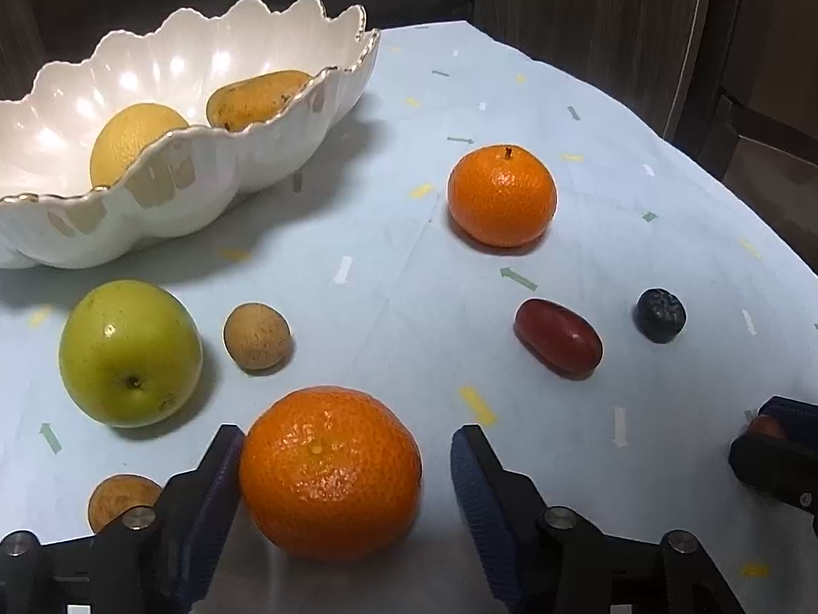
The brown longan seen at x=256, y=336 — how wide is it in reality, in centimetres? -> 2.2 centimetres
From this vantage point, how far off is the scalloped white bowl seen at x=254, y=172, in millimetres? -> 165 millimetres
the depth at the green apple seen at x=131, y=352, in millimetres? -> 114 millimetres
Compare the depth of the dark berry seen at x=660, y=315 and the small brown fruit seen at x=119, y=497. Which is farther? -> the dark berry
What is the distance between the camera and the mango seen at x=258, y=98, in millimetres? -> 205 millimetres
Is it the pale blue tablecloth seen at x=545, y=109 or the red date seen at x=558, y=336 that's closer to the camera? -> the red date
